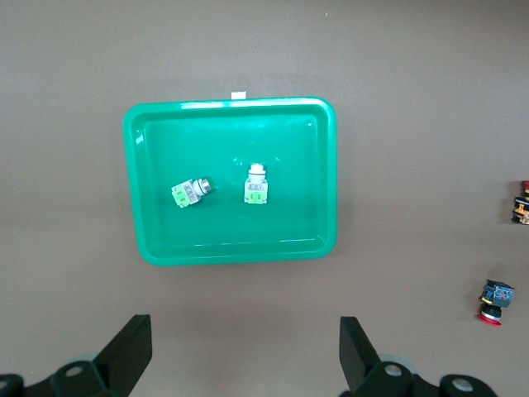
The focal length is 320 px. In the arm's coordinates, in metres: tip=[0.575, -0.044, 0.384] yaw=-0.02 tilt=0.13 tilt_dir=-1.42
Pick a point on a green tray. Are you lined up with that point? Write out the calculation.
Green tray: pixel (178, 142)
Where the gripper would land: (255, 191)
Gap right in the picture ≈ -0.125 m
Gap up in the picture ≈ 0.080 m
Picture right, in the arm's axes = (cos(yaw), sin(yaw)) = (cos(-0.02), sin(-0.02)) = (1.000, -0.020)
Picture up, in the arm's axes = (-sin(yaw), cos(yaw)) = (0.020, 1.000)
Move = gap right · picture right + gap up · picture up = -0.125 · (1.000, -0.020) + 0.080 · (0.020, 1.000) = (-0.123, 0.083) m
New position = tip + move = (0.575, -0.044) + (-0.123, 0.083) = (0.452, 0.039) m
Length of the move = √((-0.123)² + 0.083²) = 0.148 m
Lined up (within 0.02 m)? 0.148 ≥ 0.02, so no
